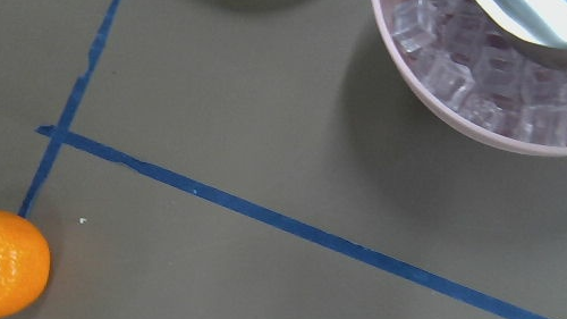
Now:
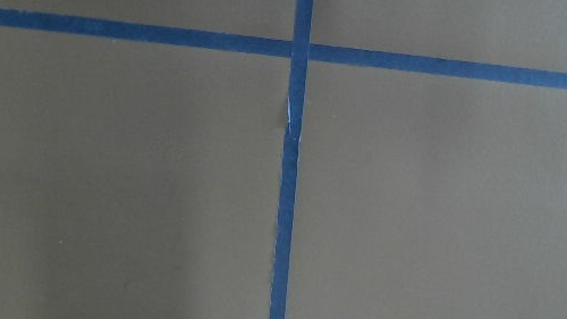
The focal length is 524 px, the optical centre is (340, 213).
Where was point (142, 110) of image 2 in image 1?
out of view
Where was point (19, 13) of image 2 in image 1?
[366, 250]
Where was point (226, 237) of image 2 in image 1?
out of view
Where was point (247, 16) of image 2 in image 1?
[556, 303]
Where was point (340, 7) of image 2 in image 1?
out of view
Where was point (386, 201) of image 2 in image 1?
out of view
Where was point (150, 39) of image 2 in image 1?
[465, 299]
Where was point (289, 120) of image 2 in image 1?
out of view
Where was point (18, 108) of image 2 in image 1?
out of view
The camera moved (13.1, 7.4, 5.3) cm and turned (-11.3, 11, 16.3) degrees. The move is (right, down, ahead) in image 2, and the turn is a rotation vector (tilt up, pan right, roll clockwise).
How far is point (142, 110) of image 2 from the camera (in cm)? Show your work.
Same point in image 1: out of view, so can't triangulate
Estimated depth: about 31.3 cm
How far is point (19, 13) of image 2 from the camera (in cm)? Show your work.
Same point in image 1: (366, 250)
Lens distortion: small
With the camera's turn undone = (366, 250) rotated by (11.3, -11, -16.3) degrees = (260, 153)
Parallax in x = 260 - 19 = 241 px
Pixels from centre = 260 - 340 = -80 px
Depth = (focal length * move right - pixels from centre * move ahead) / parallax = (524 * 13.1 - (-80) * 5.3) / 241 = (6864.4 - (-424)) / 241 = 7288.4 / 241 = 30.2 cm
